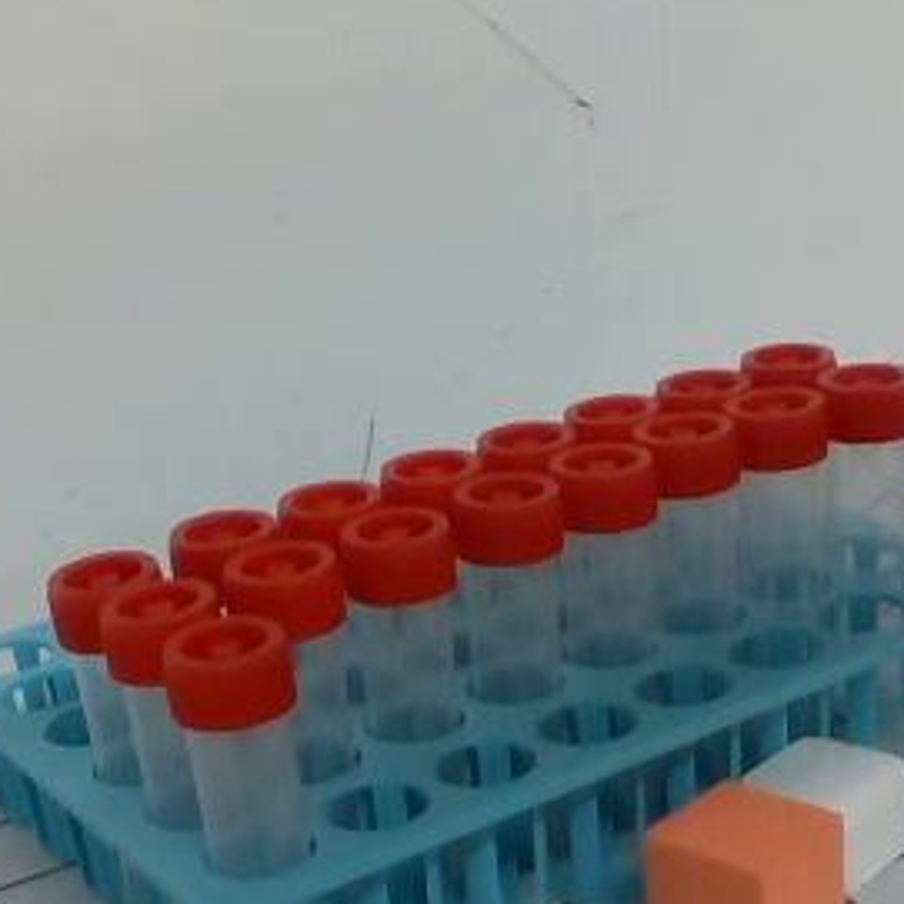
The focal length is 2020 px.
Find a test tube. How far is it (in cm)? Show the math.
Location: (512, 528)
Opposite edges: (507, 472), (507, 702)
Size in pixels = 702 - 472 = 230 px
Physical size ~ 6.2 cm
Distance from the camera = focal length * physical size / size in pixels = 2020 * 6.2 / 230 = 54.5 cm
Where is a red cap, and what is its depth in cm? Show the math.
Location: (228, 662)
Opposite edges: (165, 675), (291, 675)
Size in pixels = 291 - 165 = 126 px
Physical size ~ 2.8 cm
Distance from the camera = focal length * physical size / size in pixels = 2020 * 2.8 / 126 = 44.9 cm
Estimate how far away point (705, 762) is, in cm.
54.7
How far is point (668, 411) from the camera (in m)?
0.59
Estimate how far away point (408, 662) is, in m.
0.52
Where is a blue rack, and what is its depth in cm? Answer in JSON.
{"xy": [452, 842], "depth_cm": 50.4}
